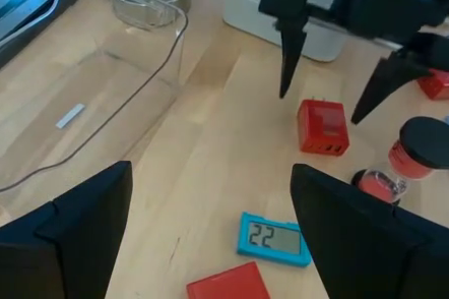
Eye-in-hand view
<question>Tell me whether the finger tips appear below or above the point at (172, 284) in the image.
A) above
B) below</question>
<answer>A</answer>
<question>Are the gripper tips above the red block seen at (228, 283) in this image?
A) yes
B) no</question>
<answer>A</answer>
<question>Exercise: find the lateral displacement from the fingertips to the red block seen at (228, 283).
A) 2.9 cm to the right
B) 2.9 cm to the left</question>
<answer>A</answer>
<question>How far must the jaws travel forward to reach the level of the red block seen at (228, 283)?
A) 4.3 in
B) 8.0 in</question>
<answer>A</answer>
